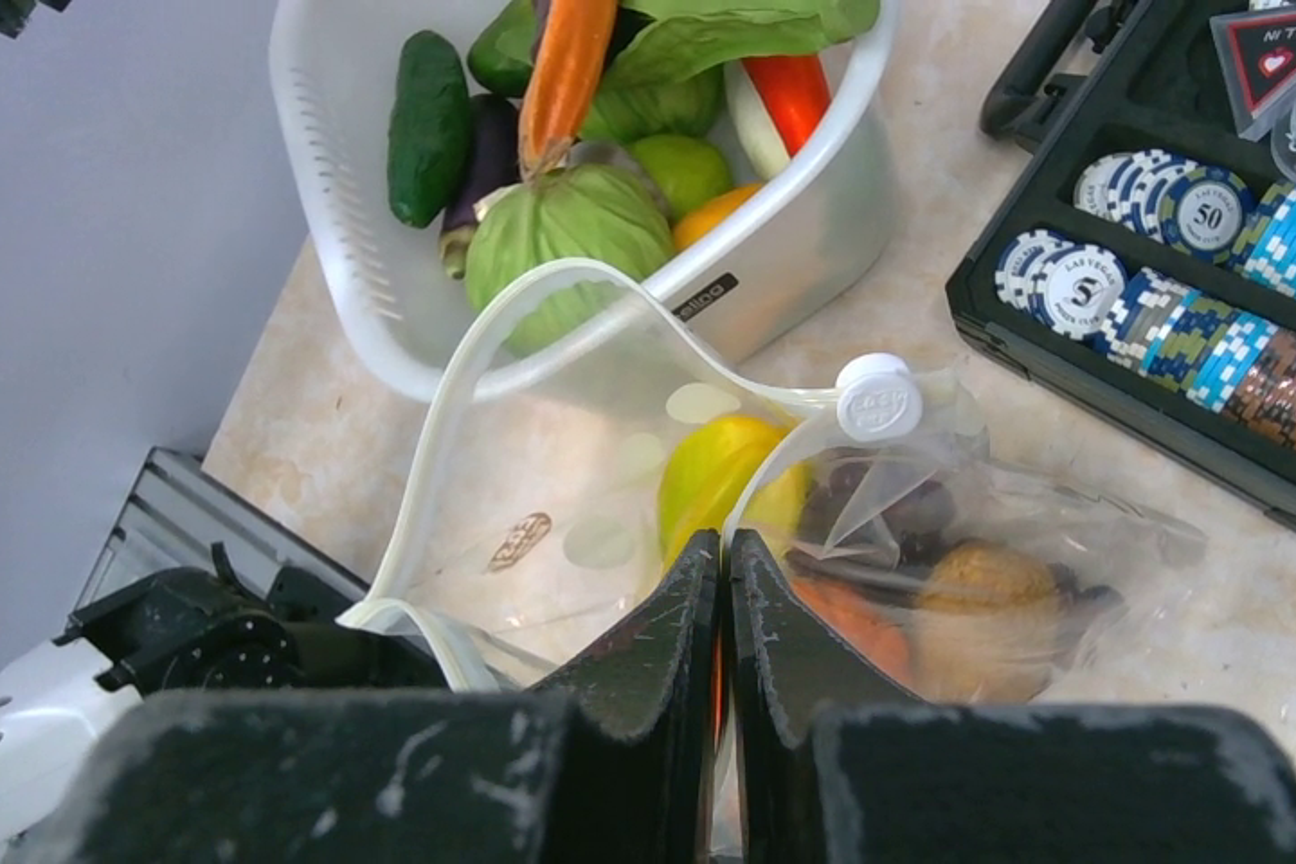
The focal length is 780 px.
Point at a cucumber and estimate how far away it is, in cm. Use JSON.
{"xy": [431, 108], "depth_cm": 45.5}
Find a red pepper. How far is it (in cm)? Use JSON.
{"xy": [792, 85], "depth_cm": 36.5}
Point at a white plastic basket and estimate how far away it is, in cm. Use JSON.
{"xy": [796, 243], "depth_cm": 33.7}
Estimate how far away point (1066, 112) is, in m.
0.344
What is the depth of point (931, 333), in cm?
40.4
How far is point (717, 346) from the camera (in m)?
0.393
